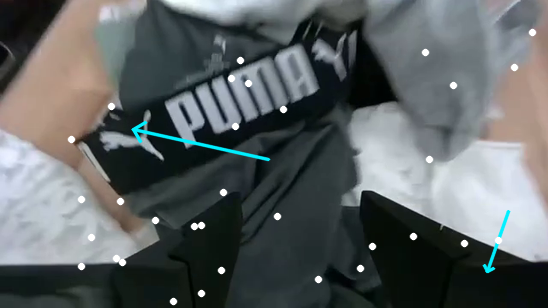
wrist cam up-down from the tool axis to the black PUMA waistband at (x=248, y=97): up by 3.0 cm
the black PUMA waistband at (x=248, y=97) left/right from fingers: left by 2.8 cm
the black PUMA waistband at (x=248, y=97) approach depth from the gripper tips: 6.4 cm
